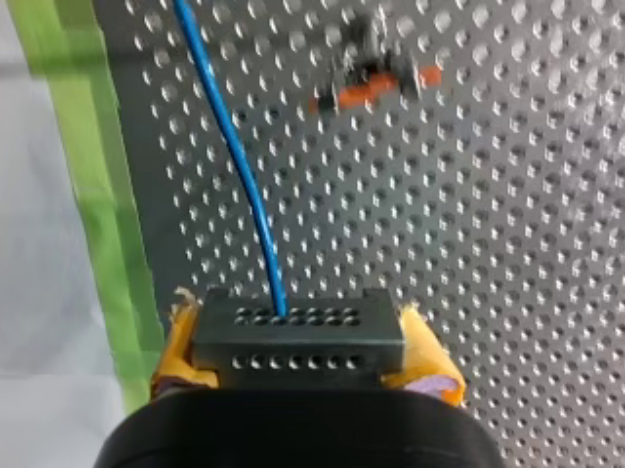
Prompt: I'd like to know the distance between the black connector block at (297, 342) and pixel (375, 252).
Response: 10.7 in.

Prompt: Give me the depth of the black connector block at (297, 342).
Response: 4.6 in.

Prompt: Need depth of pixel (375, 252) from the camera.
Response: 15.1 in.

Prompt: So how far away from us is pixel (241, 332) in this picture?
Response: 4.7 in.

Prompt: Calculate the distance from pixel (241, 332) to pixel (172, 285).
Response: 11.8 in.

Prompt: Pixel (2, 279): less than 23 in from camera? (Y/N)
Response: Y.

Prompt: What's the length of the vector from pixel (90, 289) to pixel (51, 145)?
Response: 4.2 in.

